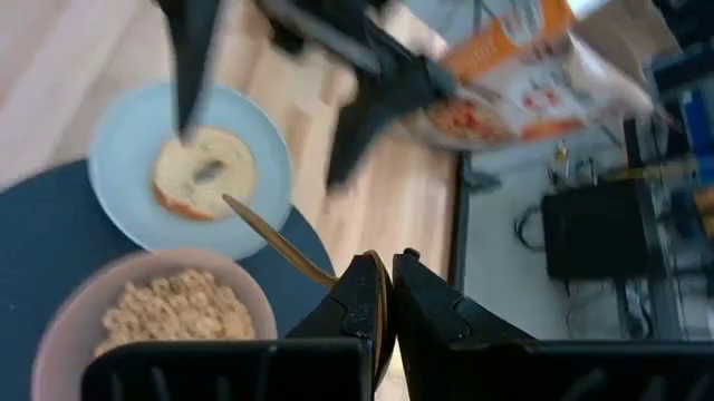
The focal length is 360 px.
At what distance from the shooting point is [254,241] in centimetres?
38.6

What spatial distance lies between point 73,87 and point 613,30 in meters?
0.554

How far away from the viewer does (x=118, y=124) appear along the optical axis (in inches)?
13.15

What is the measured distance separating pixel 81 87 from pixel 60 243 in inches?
5.93

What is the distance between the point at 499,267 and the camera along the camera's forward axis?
2.025 metres

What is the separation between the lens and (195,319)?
0.330m

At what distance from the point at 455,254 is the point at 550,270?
73.45 inches

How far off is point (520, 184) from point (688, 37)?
3.824m

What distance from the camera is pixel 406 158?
1.933 feet

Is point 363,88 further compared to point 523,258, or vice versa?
point 523,258

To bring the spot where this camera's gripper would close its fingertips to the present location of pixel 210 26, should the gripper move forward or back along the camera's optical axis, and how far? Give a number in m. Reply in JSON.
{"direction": "forward", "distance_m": 0.041}

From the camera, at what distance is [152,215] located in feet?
1.145

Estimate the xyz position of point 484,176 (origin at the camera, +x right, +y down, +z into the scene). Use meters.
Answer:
(0.235, -0.049, 0.651)

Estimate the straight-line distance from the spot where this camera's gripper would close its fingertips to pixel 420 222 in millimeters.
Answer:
480

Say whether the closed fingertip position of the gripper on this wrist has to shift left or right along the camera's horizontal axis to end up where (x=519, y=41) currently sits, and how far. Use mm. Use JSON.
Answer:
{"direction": "right", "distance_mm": 156}

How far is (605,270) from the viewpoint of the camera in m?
1.929

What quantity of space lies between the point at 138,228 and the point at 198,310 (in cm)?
9.3

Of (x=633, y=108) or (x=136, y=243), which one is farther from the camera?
(x=633, y=108)

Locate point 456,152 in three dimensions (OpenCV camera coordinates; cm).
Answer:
(19.0, -9.6, 67.2)

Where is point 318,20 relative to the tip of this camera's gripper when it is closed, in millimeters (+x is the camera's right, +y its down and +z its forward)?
(-29, -114, 78)

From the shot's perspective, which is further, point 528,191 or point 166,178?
point 528,191

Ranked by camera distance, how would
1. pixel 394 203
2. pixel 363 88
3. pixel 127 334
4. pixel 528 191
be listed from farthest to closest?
pixel 528 191, pixel 394 203, pixel 127 334, pixel 363 88

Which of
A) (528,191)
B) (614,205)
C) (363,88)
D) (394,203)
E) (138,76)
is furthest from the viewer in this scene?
(528,191)

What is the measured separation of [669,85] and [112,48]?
222.94 inches

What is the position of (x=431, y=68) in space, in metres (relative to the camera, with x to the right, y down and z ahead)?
(0.043, -0.075, 0.200)

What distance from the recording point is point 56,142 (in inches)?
12.75

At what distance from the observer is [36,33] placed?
33.1 centimetres
